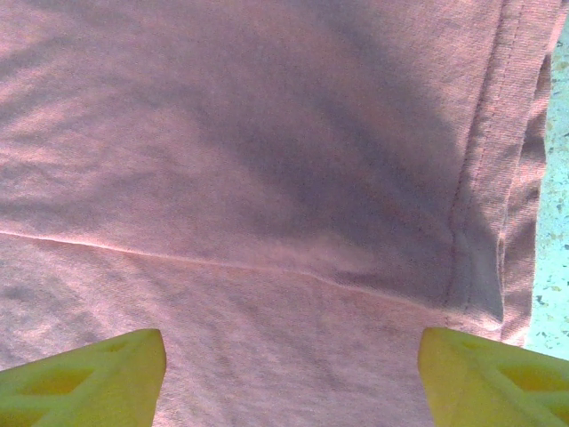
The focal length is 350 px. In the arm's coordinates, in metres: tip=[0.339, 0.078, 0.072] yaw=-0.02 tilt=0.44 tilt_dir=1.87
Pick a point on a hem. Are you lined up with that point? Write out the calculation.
Hem: at (480, 178)
Spot straight below the gripper: (310, 290)
Offset right in the image ≈ 0.069 m
Offset up in the image ≈ 0.047 m
Image right, in the arm's axes = (cos(yaw), sin(yaw)) = (cos(-0.02), sin(-0.02)) = (1.000, -0.020)
Image up, in the arm's axes = (-sin(yaw), cos(yaw)) = (0.020, 1.000)
Move = offset right × image right + offset up × image up = 0.069 × (1.000, -0.020) + 0.047 × (0.020, 1.000) = (0.070, 0.046) m
New position = tip + move = (0.339, 0.078) + (0.070, 0.046) = (0.409, 0.124) m
Length of the move = √(0.070² + 0.046²) = 0.084 m
Lined up (within 0.02 m)? 0.084 ≥ 0.02, so no
